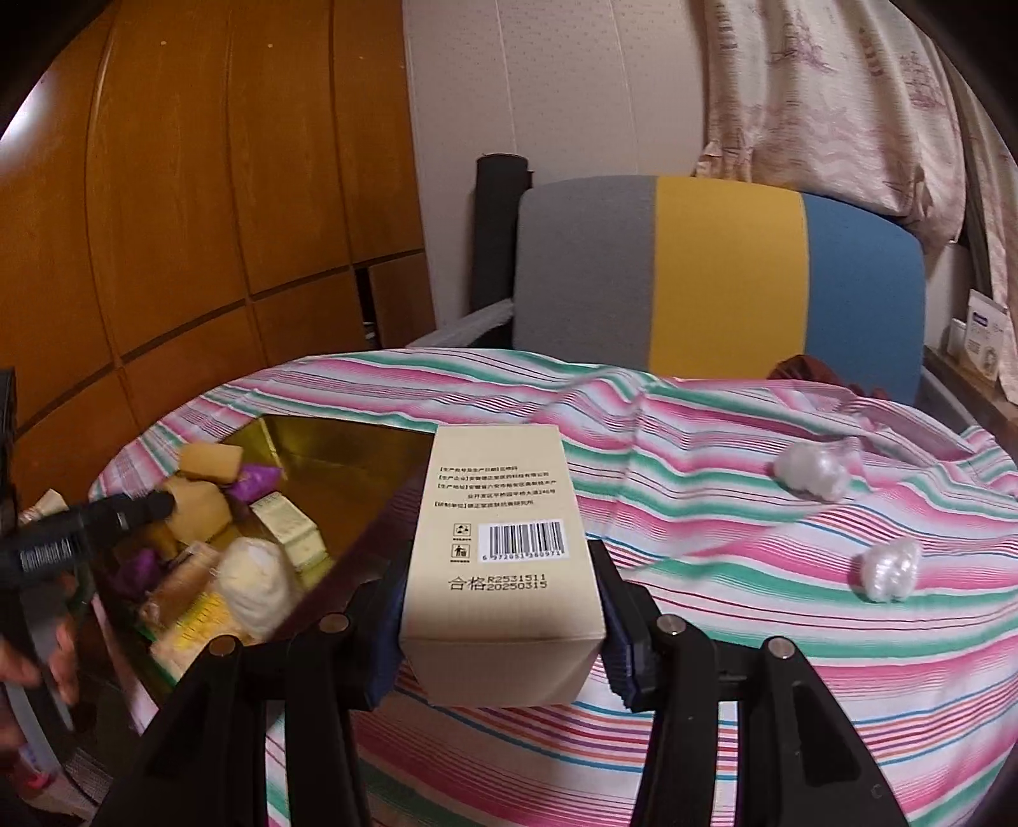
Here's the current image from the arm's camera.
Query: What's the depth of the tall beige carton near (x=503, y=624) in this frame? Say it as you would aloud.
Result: Eight centimetres
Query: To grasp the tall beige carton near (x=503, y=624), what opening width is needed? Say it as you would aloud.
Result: Five centimetres
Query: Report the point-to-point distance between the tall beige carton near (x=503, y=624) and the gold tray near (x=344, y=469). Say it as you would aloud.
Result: Thirty-three centimetres
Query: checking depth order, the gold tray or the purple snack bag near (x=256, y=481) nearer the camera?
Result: The purple snack bag
